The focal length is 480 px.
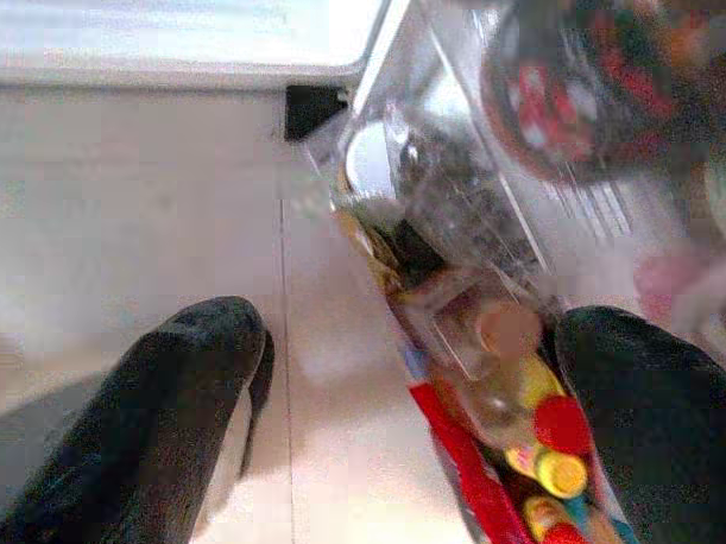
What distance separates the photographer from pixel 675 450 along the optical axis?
0.067m

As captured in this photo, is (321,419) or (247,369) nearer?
(247,369)

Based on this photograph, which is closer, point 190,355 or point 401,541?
point 190,355

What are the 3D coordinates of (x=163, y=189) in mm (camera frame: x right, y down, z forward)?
(-260, -108, 627)

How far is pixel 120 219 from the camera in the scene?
2.028 feet

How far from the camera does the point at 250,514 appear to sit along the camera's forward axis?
0.643 m

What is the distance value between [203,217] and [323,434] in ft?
1.097

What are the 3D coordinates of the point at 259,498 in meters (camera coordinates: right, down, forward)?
(-0.139, 0.304, 0.646)

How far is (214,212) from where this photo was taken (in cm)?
63.9

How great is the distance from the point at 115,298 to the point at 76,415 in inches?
24.46

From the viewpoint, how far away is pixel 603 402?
0.084 metres

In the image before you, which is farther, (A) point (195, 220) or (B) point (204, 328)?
(A) point (195, 220)

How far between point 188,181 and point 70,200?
0.145 meters

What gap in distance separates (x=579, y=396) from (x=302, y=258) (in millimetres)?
582

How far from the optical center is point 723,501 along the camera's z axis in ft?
0.198

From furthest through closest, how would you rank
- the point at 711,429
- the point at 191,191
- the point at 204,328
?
the point at 191,191 > the point at 204,328 > the point at 711,429

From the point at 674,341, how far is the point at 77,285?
671mm

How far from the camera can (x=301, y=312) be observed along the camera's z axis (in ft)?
2.157

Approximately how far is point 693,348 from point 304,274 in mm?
598

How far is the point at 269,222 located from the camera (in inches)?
25.64

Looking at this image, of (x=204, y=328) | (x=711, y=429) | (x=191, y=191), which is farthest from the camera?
(x=191, y=191)

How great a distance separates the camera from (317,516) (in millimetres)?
662

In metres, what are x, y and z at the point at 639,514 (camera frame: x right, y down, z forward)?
(0.043, 0.038, 0.074)
